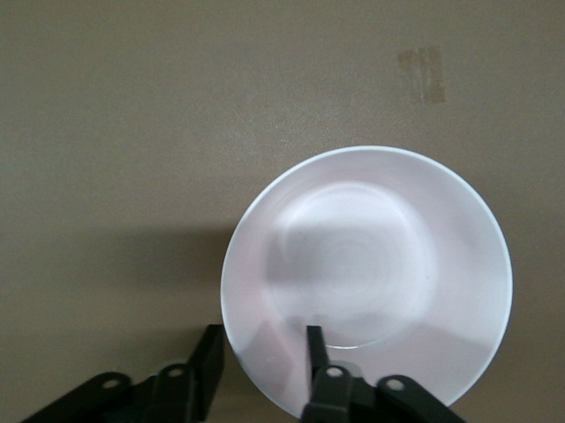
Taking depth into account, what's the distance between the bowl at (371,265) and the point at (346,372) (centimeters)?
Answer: Roughly 7.2 cm in a straight line.
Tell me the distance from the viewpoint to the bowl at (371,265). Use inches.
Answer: It's about 7.0 in away.
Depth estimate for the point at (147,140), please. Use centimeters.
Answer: Approximately 17.5 cm.
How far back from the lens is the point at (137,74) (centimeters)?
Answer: Roughly 17.3 cm.
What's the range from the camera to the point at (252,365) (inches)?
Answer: Maybe 5.4 in.
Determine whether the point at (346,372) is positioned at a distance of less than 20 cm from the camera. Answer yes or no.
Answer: yes
